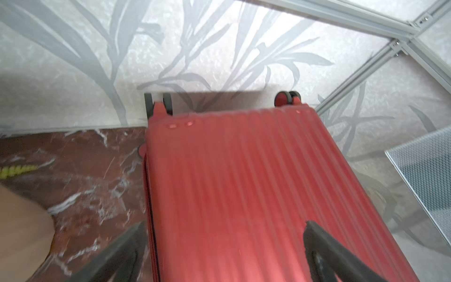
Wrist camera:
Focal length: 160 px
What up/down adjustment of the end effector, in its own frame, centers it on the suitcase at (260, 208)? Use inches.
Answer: 4.2 inches down.
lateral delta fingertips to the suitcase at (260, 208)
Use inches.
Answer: 2.1 inches to the right.
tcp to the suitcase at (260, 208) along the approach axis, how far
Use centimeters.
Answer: 10.8 centimeters.
